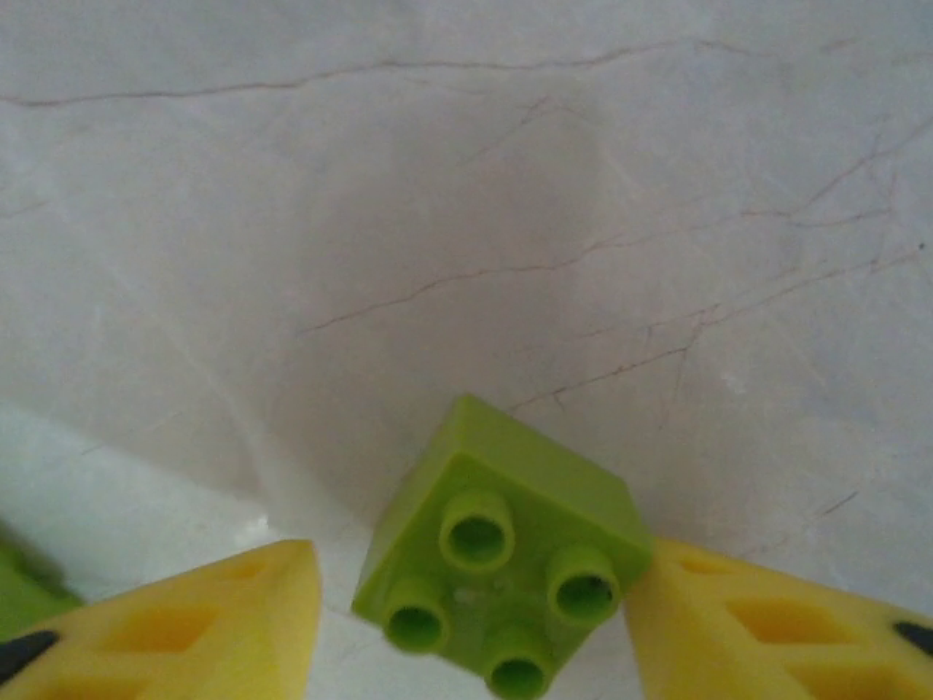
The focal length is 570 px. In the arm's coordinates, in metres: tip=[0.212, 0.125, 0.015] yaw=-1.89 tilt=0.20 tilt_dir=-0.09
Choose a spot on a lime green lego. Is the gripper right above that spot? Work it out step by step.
Lime green lego: at (34, 598)
Spot straight below the gripper: (468, 568)
Offset right in the image ≈ -0.075 m
Offset up in the image ≈ -0.008 m
Image right, in the arm's axes = (cos(yaw), sin(yaw)) = (cos(-1.89), sin(-1.89)) = (-0.314, -0.949)
Image up, in the arm's axes = (-sin(yaw), cos(yaw)) = (0.949, -0.314)
Move = offset right × image right + offset up × image up = -0.075 × (-0.314, -0.949) + (-0.008) × (0.949, -0.314) = (0.016, 0.074) m
New position = tip + move = (0.212, 0.125) + (0.016, 0.074) = (0.228, 0.199) m
Length of the move = √(0.016² + 0.074²) = 0.076 m
Lined up (within 0.02 m)? 0.076 ≥ 0.02, so no
